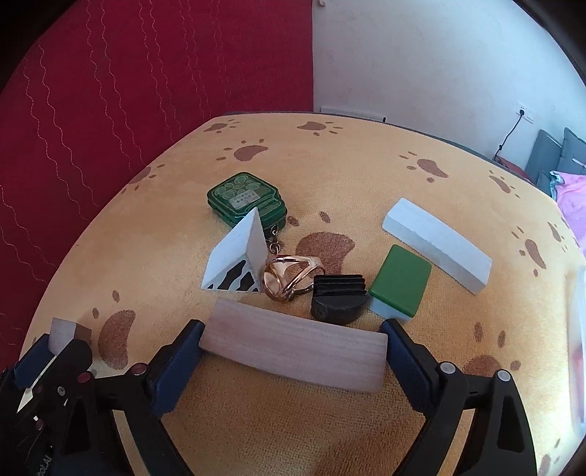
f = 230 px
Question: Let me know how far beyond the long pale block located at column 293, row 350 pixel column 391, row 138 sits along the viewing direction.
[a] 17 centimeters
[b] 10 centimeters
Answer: [a]

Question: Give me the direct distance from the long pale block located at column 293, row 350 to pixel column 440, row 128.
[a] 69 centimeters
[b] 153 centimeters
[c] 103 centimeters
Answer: [b]

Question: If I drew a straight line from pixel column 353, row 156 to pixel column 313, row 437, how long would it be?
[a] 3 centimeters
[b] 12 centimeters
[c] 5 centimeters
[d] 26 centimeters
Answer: [d]

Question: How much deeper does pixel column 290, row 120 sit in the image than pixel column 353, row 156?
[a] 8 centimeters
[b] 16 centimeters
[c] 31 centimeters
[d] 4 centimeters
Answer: [a]

